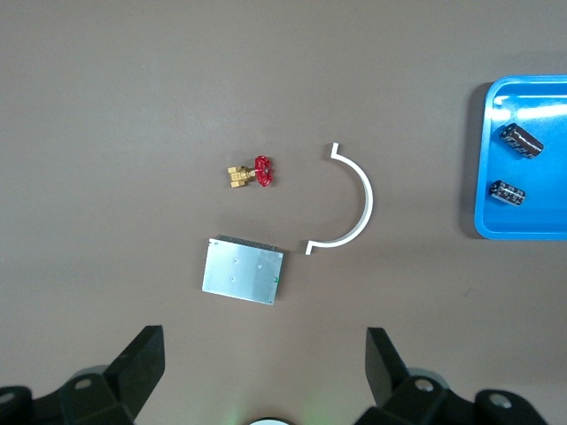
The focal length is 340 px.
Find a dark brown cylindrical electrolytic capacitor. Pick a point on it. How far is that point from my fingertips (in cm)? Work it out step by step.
Where the fingertips would meet: pixel (264, 346), depth ≈ 16.4 cm
Dark brown cylindrical electrolytic capacitor: pixel (516, 137), depth ≈ 55.0 cm
Ahead = object depth - fingertip depth = 55.0 - 16.4 = 38.6 cm
Right of the fingertips ≈ 38.3 cm
Down from the fingertips ≈ -18.9 cm
Total distance = √(ahead² + right² + down²) = √(38.6² + 38.3² + (-18.9)²) = 57.6 cm
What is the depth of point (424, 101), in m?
0.57
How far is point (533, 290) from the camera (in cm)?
61.8
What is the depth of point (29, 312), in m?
0.67
